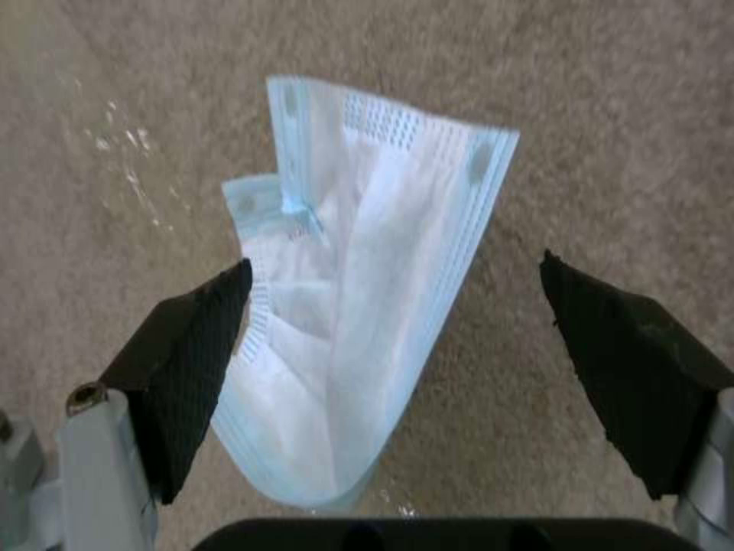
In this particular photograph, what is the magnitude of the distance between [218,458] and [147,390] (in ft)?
0.40

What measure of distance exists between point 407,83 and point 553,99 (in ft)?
0.17

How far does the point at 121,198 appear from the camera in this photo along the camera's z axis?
0.18m

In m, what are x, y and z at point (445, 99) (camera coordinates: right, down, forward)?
(0.028, -0.048, 0.134)

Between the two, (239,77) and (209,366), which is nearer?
(209,366)

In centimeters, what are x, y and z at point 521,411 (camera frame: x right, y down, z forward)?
(5.5, 3.6, 13.2)

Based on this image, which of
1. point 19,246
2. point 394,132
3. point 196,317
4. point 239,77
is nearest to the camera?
point 196,317

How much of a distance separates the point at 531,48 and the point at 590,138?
0.097 feet

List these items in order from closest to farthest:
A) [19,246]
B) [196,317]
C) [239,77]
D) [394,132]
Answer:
[196,317]
[394,132]
[239,77]
[19,246]

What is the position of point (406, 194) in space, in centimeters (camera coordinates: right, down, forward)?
(1.3, -2.0, 12.5)

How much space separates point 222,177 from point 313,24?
65 mm

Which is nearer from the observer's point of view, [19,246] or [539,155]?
[539,155]

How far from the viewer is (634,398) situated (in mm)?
85

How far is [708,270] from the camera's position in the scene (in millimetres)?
112

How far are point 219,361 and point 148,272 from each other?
11.1 cm

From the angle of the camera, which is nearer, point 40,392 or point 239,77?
point 239,77

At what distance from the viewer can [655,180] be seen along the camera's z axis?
0.376 ft

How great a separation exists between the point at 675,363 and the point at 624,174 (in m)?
0.06

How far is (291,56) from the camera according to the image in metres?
0.15

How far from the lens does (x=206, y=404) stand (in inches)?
3.82

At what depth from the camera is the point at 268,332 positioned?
6.44 inches

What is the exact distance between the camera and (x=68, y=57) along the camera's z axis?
185mm

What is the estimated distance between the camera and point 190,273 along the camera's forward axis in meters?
0.19
